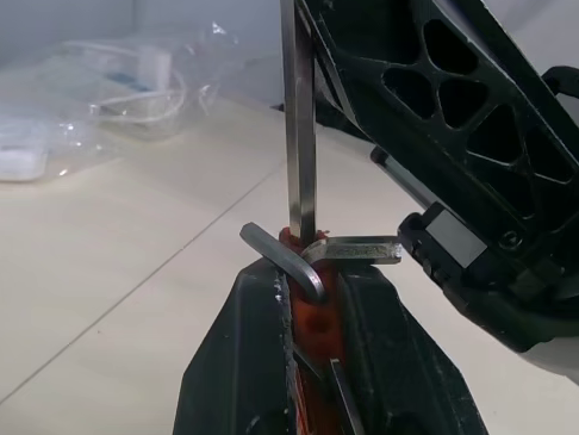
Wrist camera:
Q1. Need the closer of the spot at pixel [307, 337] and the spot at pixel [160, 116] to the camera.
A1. the spot at pixel [307, 337]

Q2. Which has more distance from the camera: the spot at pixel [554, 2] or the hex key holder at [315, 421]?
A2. the spot at pixel [554, 2]

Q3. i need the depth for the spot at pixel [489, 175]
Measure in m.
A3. 0.074 meters

